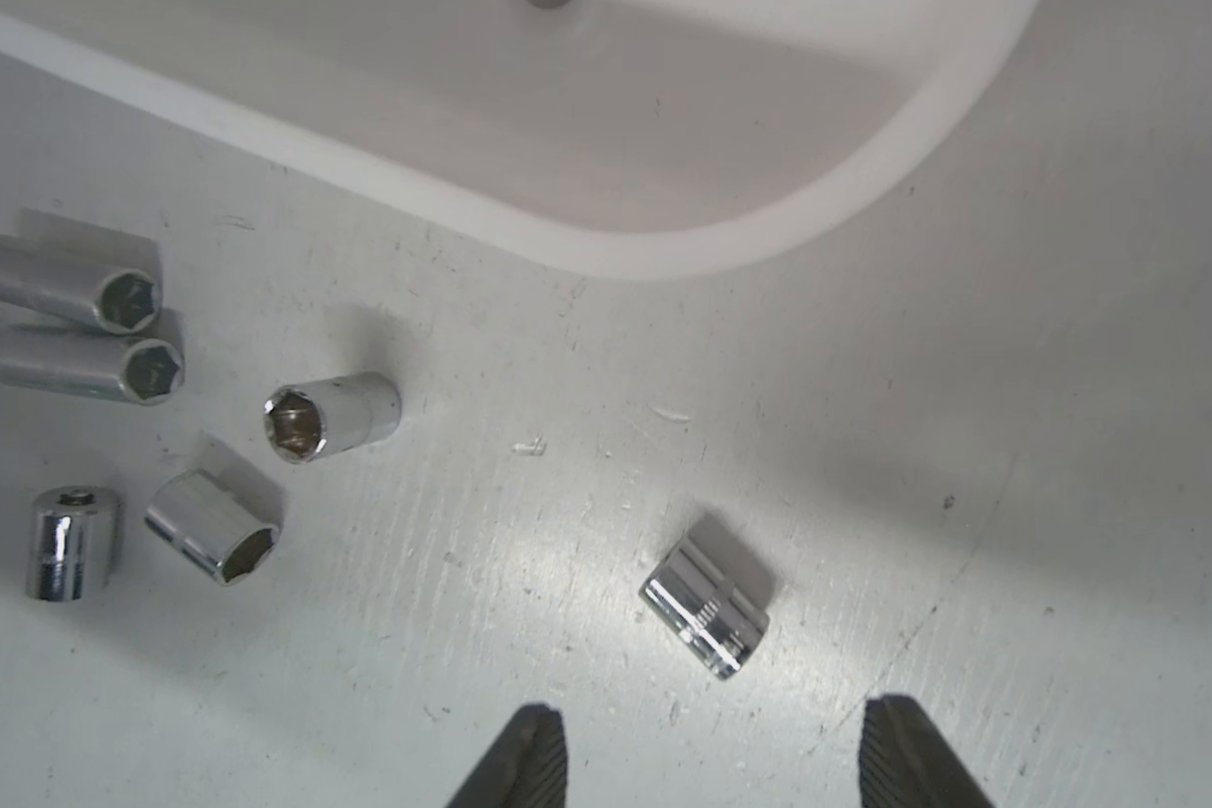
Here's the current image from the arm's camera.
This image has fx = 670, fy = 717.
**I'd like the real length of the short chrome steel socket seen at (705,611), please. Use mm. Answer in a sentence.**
Measured end to end, the short chrome steel socket seen at (705,611) is approximately 27 mm.

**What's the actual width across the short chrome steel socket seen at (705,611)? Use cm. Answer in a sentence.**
The estimated width of the short chrome steel socket seen at (705,611) is 1.7 cm.

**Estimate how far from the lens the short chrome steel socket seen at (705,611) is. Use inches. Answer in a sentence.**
Measured from the camera, the short chrome steel socket seen at (705,611) is 5.9 in away.

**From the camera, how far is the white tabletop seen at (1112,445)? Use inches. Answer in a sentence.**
The z-distance from the camera to the white tabletop seen at (1112,445) is 5.3 in.

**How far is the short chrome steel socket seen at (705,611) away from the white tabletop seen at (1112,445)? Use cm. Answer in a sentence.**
Measured point to point, the short chrome steel socket seen at (705,611) and the white tabletop seen at (1112,445) are 9.0 cm apart.

